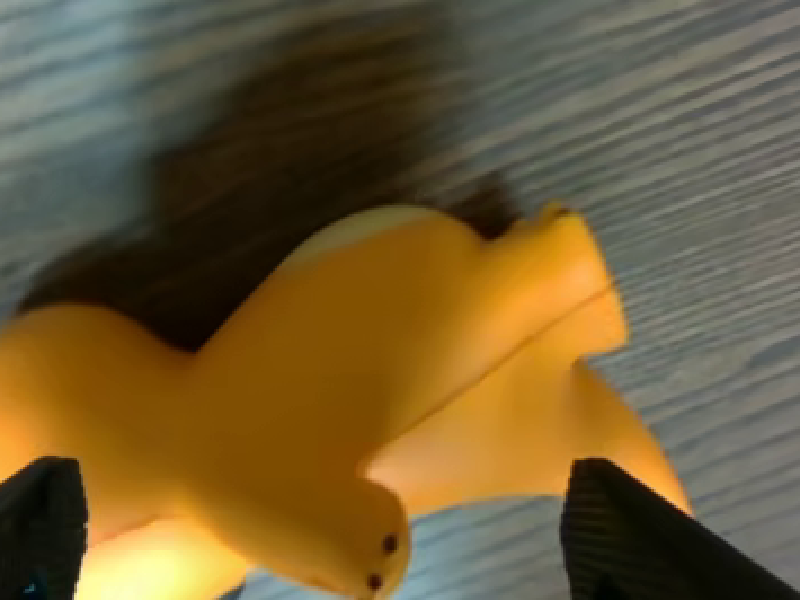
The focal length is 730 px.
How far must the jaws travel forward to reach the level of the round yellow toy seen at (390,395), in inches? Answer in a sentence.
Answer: Depth-wise, along the approach, the round yellow toy seen at (390,395) lies in front of the fingers by 1.0 inches.
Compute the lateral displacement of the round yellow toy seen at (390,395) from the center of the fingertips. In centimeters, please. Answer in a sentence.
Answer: The TCP must translate sideways to align with the round yellow toy seen at (390,395), by 1.3 centimeters right.
